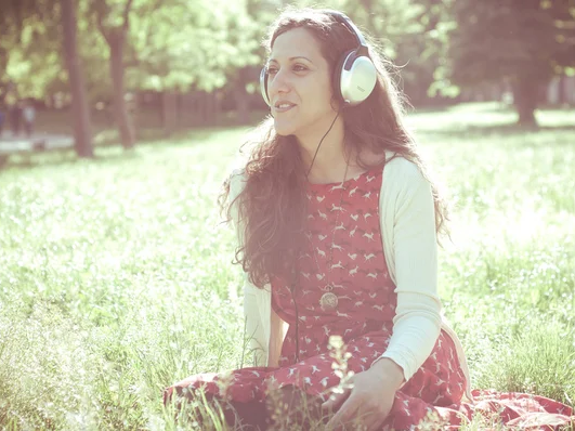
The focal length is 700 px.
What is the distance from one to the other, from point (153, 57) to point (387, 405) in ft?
90.3

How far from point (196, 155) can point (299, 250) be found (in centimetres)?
1626

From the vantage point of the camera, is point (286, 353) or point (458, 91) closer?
point (286, 353)

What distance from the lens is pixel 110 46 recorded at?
23.5 m

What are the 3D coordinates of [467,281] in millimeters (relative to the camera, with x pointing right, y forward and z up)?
(1434, 5589, -522)

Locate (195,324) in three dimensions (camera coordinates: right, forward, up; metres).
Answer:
(-0.52, 3.99, -0.62)

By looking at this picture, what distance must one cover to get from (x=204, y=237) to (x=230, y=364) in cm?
301

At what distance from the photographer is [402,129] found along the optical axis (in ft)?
11.1

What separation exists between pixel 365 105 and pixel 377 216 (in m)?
0.57

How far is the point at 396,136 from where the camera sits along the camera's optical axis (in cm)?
337

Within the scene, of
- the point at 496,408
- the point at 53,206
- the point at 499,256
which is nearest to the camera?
the point at 496,408

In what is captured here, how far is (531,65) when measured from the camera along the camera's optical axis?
27.6m

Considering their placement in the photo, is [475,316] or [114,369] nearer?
[114,369]

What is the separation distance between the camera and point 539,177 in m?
11.1

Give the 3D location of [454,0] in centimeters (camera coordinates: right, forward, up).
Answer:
(680, 2860, 877)

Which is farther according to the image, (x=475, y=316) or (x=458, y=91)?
(x=458, y=91)

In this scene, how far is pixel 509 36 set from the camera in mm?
26946

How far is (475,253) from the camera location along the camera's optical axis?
6155 mm

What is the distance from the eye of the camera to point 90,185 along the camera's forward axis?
11.8 metres

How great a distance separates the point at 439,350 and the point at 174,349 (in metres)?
1.30

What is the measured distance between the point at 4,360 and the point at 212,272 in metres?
2.39

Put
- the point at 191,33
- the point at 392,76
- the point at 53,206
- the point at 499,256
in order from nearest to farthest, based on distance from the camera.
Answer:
the point at 392,76, the point at 499,256, the point at 53,206, the point at 191,33

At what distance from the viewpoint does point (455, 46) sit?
27917 mm
